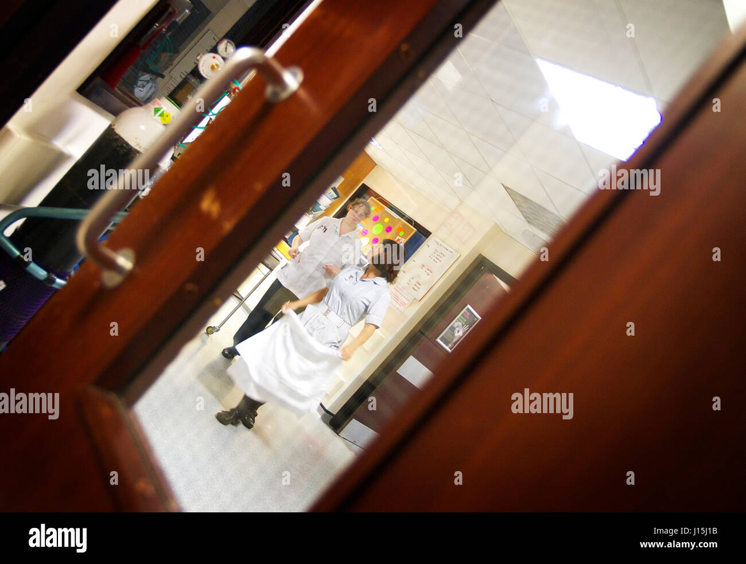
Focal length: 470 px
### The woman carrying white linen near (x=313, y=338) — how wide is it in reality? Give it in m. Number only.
0.53

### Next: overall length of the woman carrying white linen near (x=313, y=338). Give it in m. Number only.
1.66

